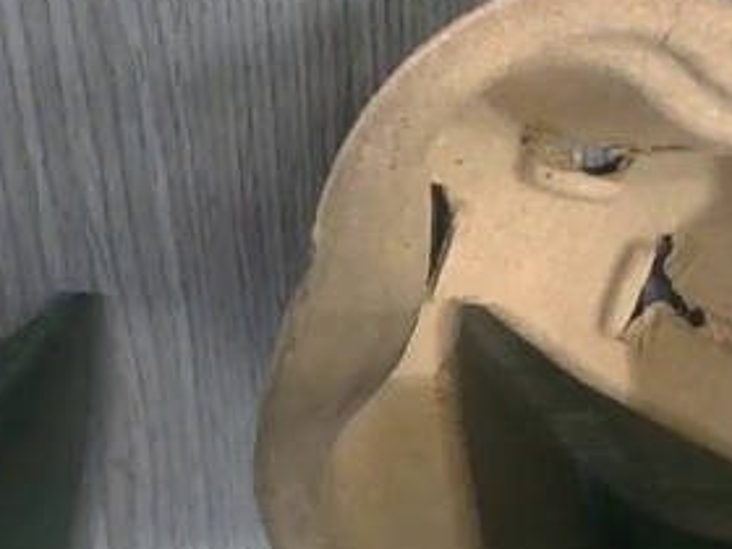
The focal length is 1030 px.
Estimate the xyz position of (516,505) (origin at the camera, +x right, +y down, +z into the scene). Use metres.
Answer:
(0.016, 0.024, 0.113)

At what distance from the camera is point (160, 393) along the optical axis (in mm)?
193

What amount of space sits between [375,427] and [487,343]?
4.8 centimetres

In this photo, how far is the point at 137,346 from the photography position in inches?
7.42

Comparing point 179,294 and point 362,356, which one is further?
point 179,294

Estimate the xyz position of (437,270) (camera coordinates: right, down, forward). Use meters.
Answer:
(0.012, -0.001, 0.182)

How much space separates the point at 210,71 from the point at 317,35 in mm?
19

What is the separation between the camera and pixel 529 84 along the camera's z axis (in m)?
0.143

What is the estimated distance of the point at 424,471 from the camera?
0.565ft

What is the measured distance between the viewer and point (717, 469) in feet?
0.293

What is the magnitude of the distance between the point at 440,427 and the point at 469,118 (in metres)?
0.053

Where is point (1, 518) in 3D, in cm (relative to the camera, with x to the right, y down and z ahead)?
(-3.5, 2.3, 9.7)

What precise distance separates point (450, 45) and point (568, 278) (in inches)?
2.99

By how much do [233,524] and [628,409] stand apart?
4.71 inches

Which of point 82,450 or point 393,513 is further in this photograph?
point 393,513

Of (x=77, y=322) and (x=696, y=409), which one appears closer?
(x=77, y=322)

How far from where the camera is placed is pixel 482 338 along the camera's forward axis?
0.433 ft

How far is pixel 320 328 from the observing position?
0.442 ft

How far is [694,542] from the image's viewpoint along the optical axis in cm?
6.7

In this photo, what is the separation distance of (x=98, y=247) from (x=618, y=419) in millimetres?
108

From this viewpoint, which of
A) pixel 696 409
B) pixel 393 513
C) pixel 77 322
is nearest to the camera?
pixel 77 322

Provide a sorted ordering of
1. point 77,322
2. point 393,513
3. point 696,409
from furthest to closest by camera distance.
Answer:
point 696,409 > point 393,513 > point 77,322

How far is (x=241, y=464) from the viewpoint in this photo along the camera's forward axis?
0.659 feet
